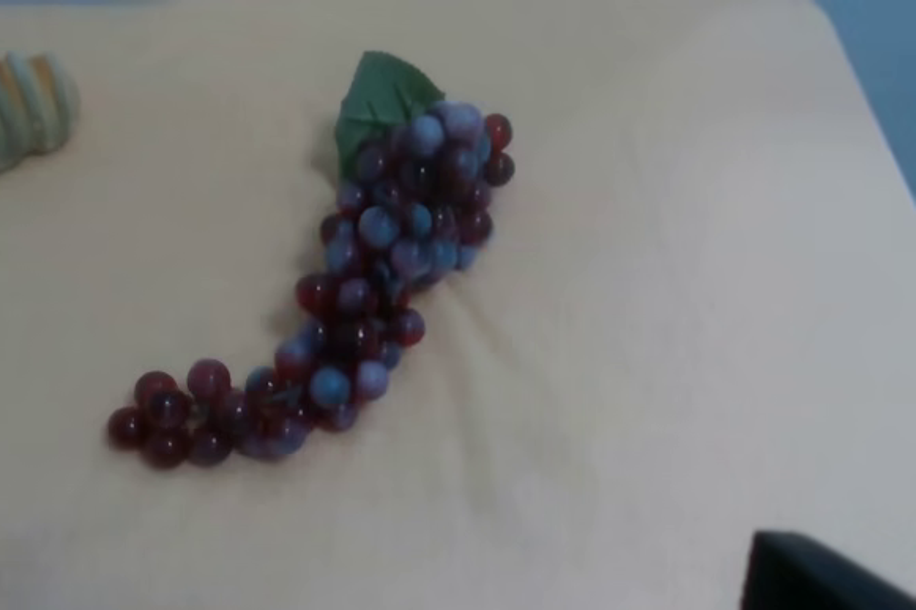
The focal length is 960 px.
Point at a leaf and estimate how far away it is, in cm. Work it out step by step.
Location: (388, 93)
Opposite edges: (334, 134), (414, 67)
Apparent span = √((414 − 334)² + (134 − 67)²) = 104 px
True span ≈ 5.1 cm
Depth = focal length × true span / apparent span = 960 × 5.1 / 104 = 47.1 cm
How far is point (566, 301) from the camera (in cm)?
47.1
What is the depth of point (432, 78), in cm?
56.4
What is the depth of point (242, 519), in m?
0.406
